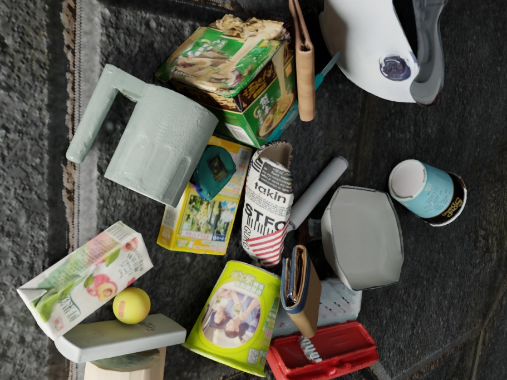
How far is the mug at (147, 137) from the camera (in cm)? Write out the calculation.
Edge pixels: (85, 110), (198, 162)
True size ≈ 12.6 cm
Size in pixels = √((198 − 85)² + (162 − 110)²) = 124 px
Focal length ≈ 510 px
Distance = focal length × true size / size in pixels = 510 × 12.6 / 124 = 51.8 cm
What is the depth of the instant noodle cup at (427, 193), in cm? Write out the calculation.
Edge pixels: (390, 173), (463, 209)
True size ≈ 14.9 cm
Size in pixels = √((463 − 390)² + (209 − 173)²) = 81 px
Distance = focal length × true size / size in pixels = 510 × 14.9 / 81 = 93.8 cm
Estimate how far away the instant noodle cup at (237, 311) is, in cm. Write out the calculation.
Edge pixels: (256, 266), (220, 363)
True size ≈ 13.3 cm
Size in pixels = √((256 − 220)² + (363 − 266)²) = 103 px
Distance = focal length × true size / size in pixels = 510 × 13.3 / 103 = 65.9 cm
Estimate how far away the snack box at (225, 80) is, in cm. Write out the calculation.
Edge pixels: (196, 30), (288, 112)
True size ≈ 13.8 cm
Size in pixels = √((288 − 196)² + (112 − 30)²) = 123 px
Distance = focal length × true size / size in pixels = 510 × 13.8 / 123 = 57.2 cm
